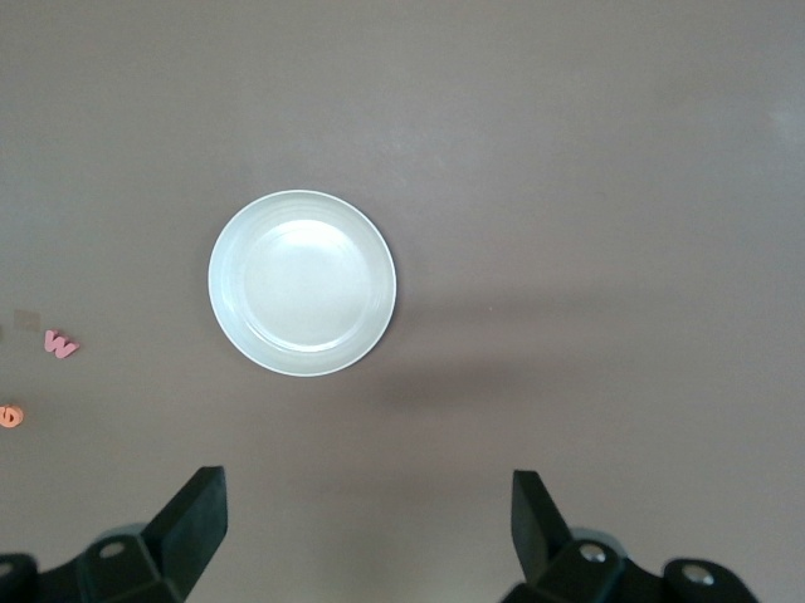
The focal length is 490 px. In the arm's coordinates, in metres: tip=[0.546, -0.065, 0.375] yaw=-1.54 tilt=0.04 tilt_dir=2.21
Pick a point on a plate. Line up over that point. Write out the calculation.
Plate: at (303, 282)
Spot straight below the gripper: (403, 309)
Offset right in the picture ≈ -0.109 m
Offset up in the picture ≈ 0.032 m
Picture right, in the arm's axes = (cos(yaw), sin(yaw)) = (cos(-1.54), sin(-1.54)) = (0.031, -1.000)
Picture up, in the arm's axes = (-sin(yaw), cos(yaw)) = (1.000, 0.031)
Move = offset right * picture right + offset up * picture up = -0.109 * (0.031, -1.000) + 0.032 * (1.000, 0.031) = (0.029, 0.110) m
New position = tip + move = (0.546, -0.065) + (0.029, 0.110) = (0.575, 0.045) m
Length of the move = sqrt(0.029^2 + 0.110^2) = 0.114 m
Lined up to begin with (within 0.02 m)? 0.114 >= 0.02, so no
